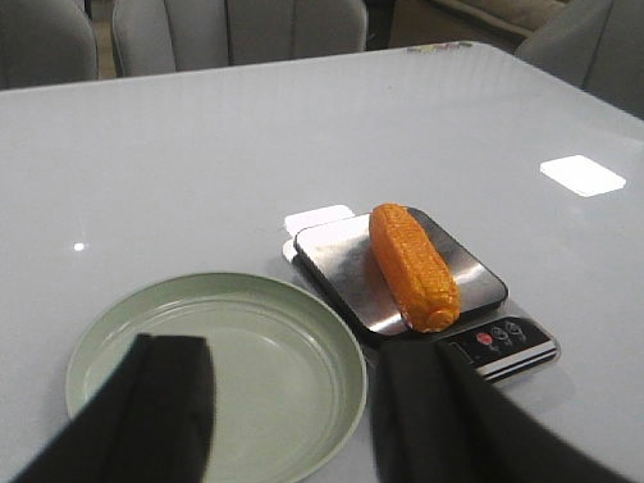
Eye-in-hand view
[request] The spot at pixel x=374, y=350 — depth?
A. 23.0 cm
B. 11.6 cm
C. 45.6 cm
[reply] C.
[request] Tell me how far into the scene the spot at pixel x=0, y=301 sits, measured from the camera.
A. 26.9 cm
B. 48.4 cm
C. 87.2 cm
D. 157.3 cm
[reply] B.
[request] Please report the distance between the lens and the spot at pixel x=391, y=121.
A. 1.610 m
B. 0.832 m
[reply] B.
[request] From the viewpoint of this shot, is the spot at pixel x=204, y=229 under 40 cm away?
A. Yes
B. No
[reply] B.
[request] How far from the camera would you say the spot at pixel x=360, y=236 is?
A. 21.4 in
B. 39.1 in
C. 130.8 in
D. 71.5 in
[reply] A.
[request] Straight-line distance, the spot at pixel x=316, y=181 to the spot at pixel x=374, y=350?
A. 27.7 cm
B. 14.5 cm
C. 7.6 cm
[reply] A.
